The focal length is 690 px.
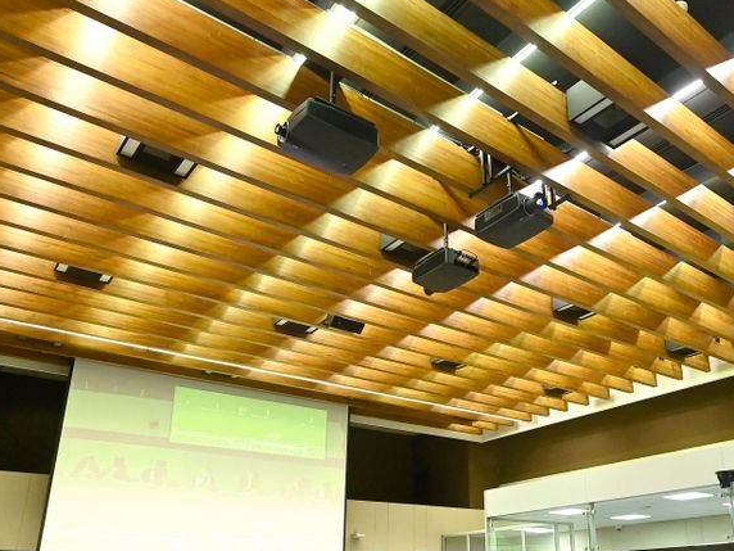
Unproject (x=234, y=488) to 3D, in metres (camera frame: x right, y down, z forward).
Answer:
(-1.92, 3.28, 10.74)

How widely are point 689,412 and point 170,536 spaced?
26.0 ft

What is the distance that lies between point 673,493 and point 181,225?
6854mm

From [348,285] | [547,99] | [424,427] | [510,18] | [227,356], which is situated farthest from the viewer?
[424,427]

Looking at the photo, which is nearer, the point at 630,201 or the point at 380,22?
the point at 380,22

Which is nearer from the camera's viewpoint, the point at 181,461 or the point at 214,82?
the point at 214,82

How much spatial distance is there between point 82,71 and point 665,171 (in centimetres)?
396

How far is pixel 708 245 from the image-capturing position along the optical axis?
242 inches

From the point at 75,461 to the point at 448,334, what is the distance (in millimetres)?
5279

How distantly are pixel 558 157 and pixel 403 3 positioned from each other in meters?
1.74

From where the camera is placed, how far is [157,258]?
23.8 ft

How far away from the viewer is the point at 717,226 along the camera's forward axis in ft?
18.4

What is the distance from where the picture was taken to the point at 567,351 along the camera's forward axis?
29.4 feet

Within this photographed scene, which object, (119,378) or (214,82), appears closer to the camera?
(214,82)

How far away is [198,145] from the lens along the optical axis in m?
5.41

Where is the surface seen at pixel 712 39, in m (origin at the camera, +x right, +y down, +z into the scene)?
(1.99, -1.35, 3.80)

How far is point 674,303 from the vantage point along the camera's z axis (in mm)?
7360

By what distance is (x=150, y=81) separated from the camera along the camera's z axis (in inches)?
190

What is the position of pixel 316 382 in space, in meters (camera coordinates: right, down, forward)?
(-0.69, 1.68, 10.81)

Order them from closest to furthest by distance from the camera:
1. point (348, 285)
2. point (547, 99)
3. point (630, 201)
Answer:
point (547, 99), point (630, 201), point (348, 285)

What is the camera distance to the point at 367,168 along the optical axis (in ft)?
18.3

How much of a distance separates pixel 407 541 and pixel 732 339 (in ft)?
25.2

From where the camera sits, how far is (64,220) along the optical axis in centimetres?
677
